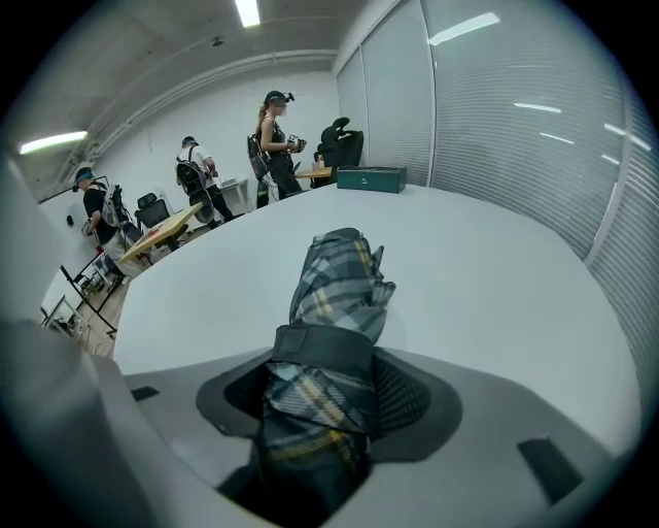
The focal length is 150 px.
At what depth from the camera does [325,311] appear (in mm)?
92

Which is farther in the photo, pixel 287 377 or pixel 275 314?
pixel 275 314

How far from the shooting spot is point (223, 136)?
1816 mm

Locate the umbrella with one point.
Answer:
[335, 272]

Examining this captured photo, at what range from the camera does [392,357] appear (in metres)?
0.078

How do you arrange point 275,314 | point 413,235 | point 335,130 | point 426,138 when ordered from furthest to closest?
1. point 426,138
2. point 335,130
3. point 413,235
4. point 275,314

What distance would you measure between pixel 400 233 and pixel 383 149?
1.615m

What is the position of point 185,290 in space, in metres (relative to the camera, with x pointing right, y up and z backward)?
(-0.221, -0.038, -0.190)

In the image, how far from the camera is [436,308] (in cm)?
13.1

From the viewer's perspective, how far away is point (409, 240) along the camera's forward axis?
0.230 metres

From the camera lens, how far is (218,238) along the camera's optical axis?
32.5 centimetres

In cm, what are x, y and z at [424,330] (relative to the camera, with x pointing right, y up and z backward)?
(8.3, -5.6, -11.7)

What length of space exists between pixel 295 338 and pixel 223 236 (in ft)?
1.172

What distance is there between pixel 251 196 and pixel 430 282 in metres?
3.068

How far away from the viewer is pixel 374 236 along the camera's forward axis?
0.249 meters

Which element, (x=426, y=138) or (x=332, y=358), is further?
(x=426, y=138)

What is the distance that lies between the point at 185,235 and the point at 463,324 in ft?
12.197

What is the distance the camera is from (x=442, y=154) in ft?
2.467
